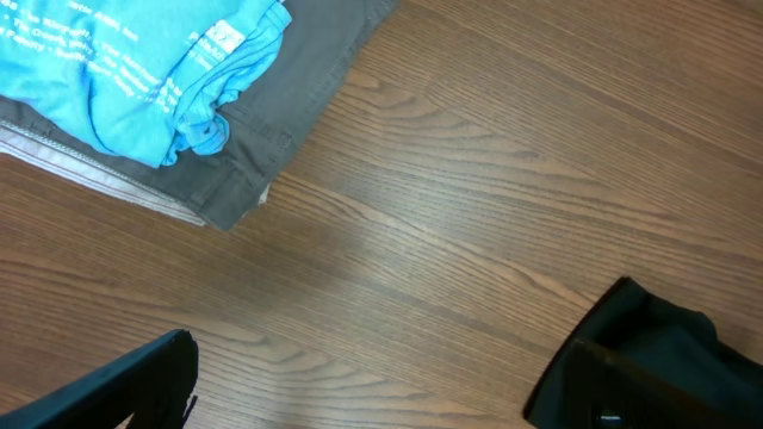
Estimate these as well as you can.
Question: How distant is the grey garment at (216, 184) from the gripper fingertips? A rough figure will do.
Answer: About 10 inches.

Question: How distant is the light blue garment at (125, 67) from the gripper fingertips? A rough figure will do.
Answer: About 12 inches.

